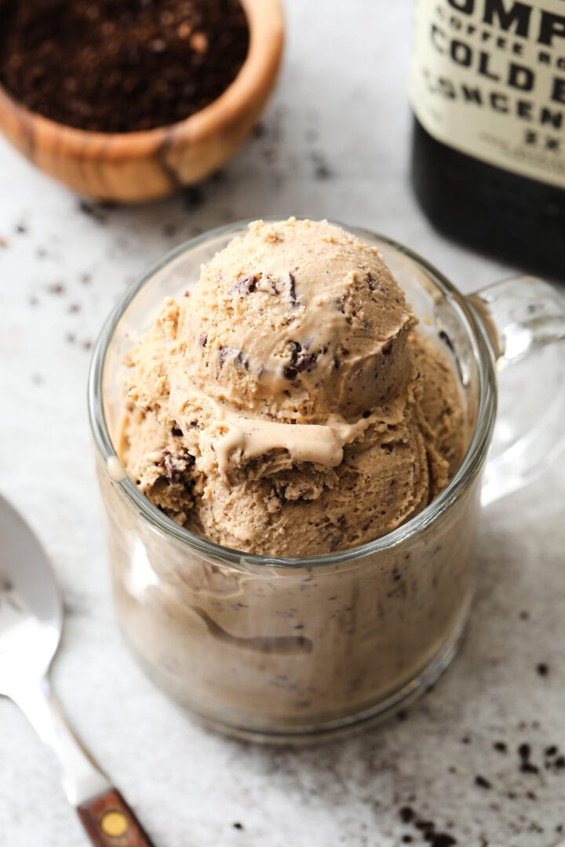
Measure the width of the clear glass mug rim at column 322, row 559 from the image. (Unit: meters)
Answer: Around 0.082 m, I'd say.
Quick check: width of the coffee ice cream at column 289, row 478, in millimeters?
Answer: 76 mm, roughly.
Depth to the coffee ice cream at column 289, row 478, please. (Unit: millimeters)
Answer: The coffee ice cream at column 289, row 478 sits about 350 mm away.
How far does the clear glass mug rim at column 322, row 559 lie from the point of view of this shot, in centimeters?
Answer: 34.5 cm from the camera.
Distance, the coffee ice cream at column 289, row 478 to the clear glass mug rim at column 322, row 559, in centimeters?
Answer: Close to 1.8 cm.
